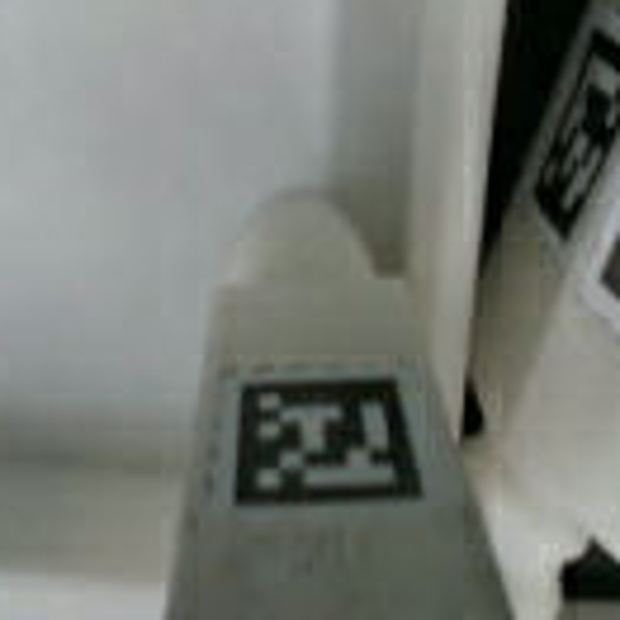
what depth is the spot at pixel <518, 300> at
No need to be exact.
Roughly 0.14 metres from the viewpoint.

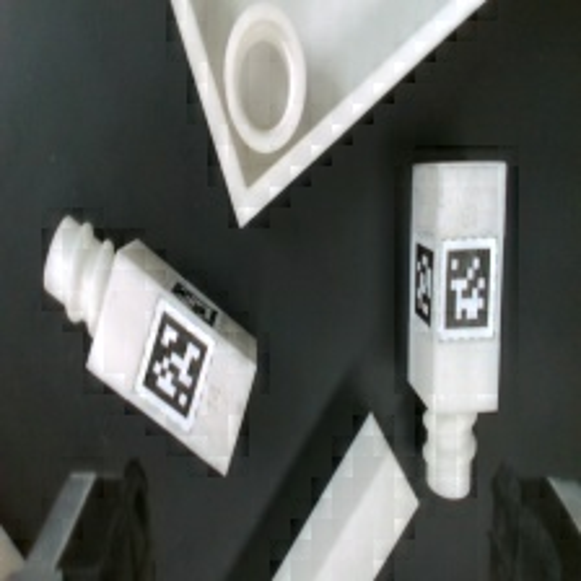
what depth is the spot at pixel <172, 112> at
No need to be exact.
Roughly 0.19 metres from the viewpoint.

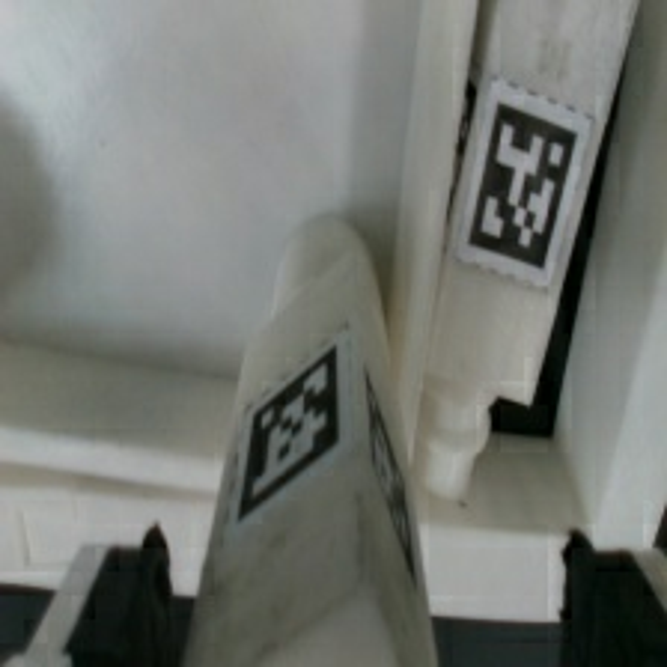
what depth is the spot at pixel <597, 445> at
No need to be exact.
Roughly 0.14 metres from the viewpoint.

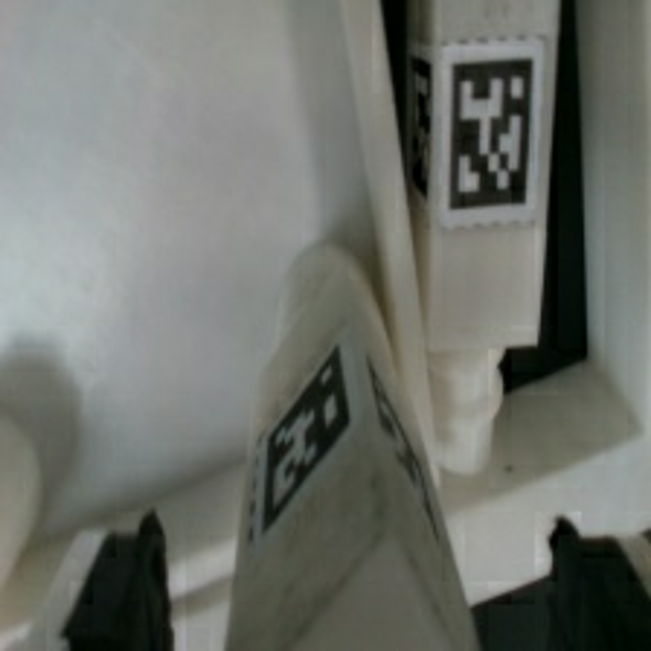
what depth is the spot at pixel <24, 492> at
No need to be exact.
Roughly 0.14 metres from the viewpoint.

